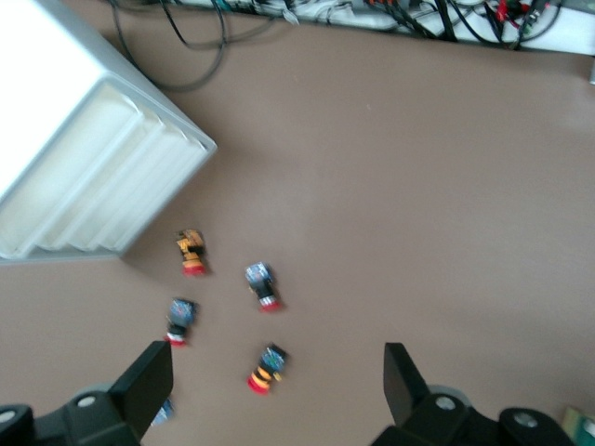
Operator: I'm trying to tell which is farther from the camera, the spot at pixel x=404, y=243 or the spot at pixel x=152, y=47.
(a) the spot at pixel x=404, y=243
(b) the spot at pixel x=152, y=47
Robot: b
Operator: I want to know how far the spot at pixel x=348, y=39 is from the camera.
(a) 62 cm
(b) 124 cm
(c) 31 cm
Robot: a
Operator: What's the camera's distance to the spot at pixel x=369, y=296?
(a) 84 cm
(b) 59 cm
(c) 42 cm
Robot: b
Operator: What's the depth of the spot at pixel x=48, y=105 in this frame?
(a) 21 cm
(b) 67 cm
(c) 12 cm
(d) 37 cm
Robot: d
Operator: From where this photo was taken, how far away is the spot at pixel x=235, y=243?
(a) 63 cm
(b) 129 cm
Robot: a
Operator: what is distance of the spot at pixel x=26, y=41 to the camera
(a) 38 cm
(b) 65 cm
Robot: a
